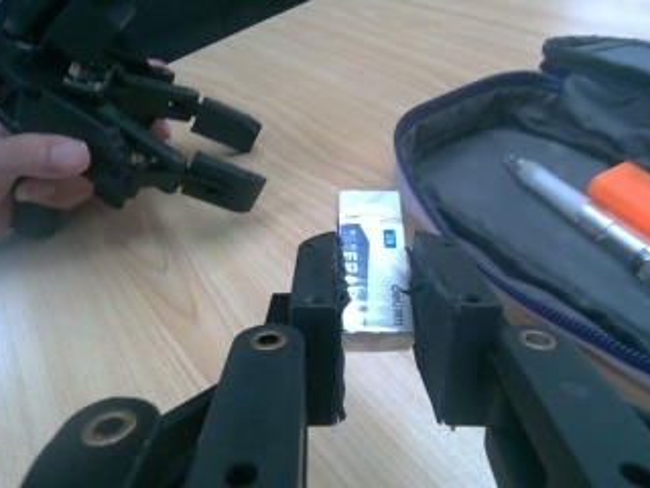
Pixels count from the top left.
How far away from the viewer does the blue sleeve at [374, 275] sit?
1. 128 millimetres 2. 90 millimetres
2
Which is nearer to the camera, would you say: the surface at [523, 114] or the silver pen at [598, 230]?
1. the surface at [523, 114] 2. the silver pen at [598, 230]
2
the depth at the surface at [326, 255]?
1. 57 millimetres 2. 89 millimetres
2
